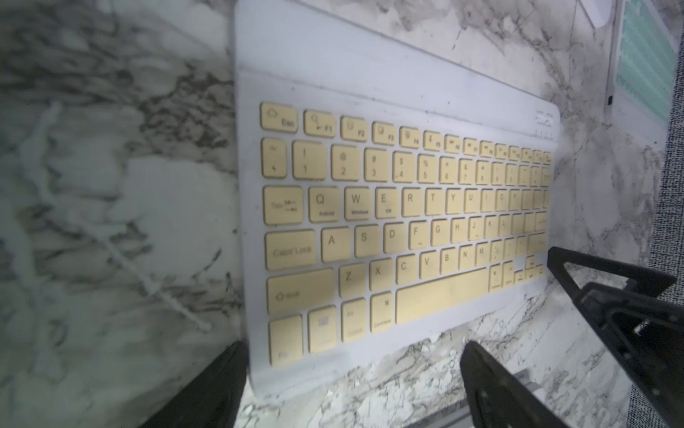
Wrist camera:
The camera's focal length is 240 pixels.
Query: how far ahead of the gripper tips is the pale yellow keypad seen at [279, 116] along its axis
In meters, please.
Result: Around 0.036 m to go.
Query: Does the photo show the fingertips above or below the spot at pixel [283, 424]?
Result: The fingertips appear above the spot at pixel [283, 424] in the photo.
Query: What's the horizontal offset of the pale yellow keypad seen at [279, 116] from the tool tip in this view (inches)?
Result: It's 1.1 in to the left.
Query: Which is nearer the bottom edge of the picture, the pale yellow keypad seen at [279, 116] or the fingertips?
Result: The fingertips are nearer the bottom of the picture than the pale yellow keypad seen at [279, 116].
